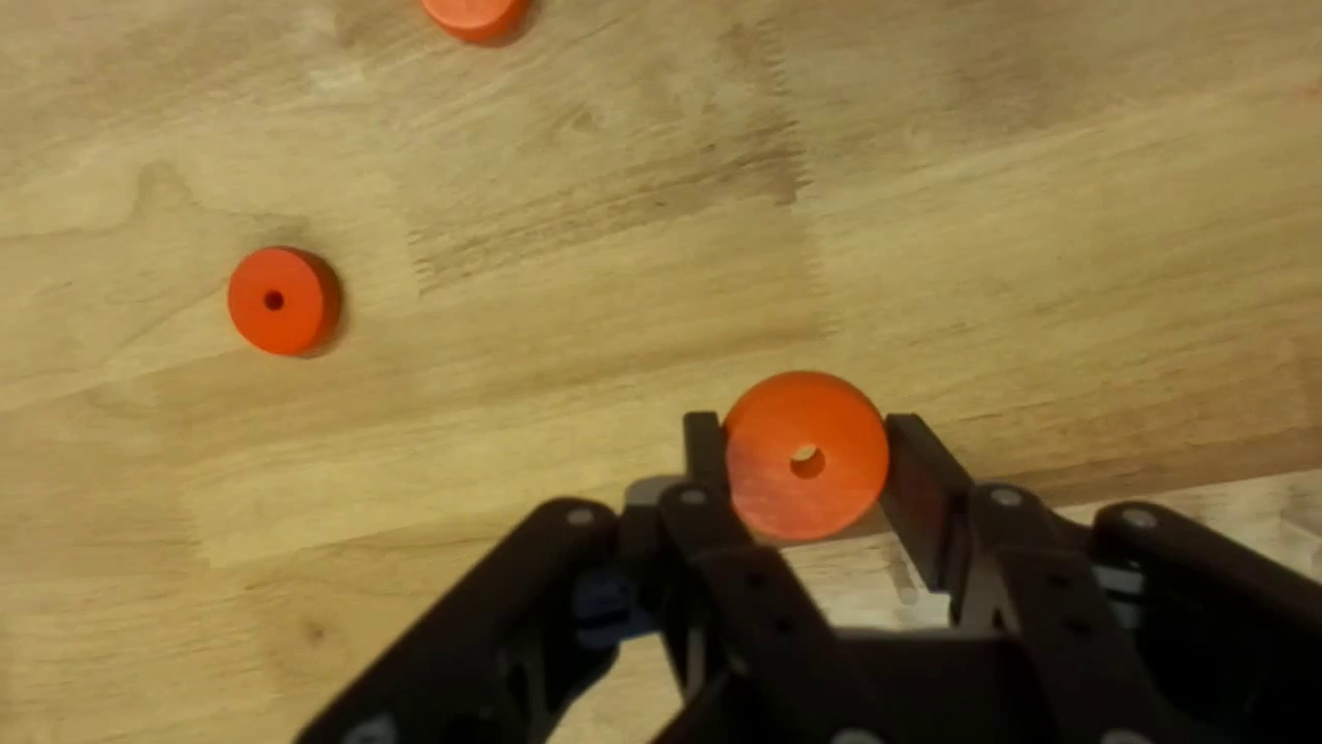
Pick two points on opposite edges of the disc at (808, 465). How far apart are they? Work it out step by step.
Physical span ≈ 3.5 cm
Opposite edges: (808, 371), (808, 540)
Apparent span = 540 - 371 = 169 px
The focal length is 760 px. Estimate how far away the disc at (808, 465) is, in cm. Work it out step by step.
Depth = focal length * physical span / apparent span = 760 * 3.5 / 169 = 15.7 cm
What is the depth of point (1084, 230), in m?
0.230
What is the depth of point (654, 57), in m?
0.241
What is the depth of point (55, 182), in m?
0.273
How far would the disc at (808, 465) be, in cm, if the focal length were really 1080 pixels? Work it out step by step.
Depth = focal length * physical span / apparent span = 1080 * 3.5 / 169 = 22.4 cm
